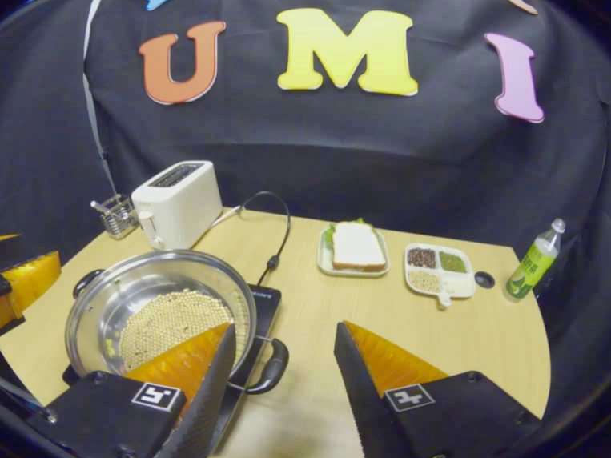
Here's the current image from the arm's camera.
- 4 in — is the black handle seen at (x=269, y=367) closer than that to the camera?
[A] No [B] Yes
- A
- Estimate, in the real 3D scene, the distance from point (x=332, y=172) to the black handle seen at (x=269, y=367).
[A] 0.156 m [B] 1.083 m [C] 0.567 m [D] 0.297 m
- C
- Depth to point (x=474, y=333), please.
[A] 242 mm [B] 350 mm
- B
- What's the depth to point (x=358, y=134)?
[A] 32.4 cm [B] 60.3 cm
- B
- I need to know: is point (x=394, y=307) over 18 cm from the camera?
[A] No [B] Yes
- B
